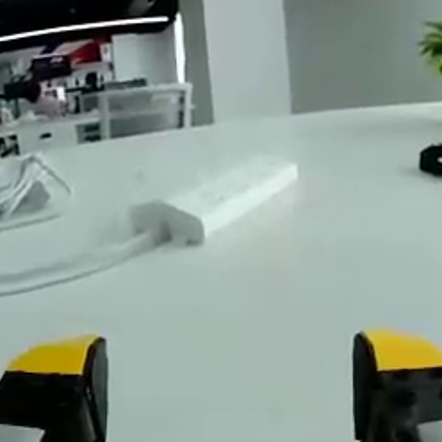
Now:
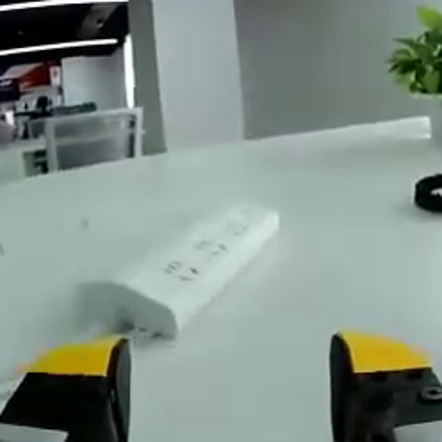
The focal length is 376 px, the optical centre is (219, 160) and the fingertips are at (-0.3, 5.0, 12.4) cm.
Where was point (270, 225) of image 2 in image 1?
[289, 173]
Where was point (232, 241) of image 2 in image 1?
[257, 177]
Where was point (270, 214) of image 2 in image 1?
[290, 165]
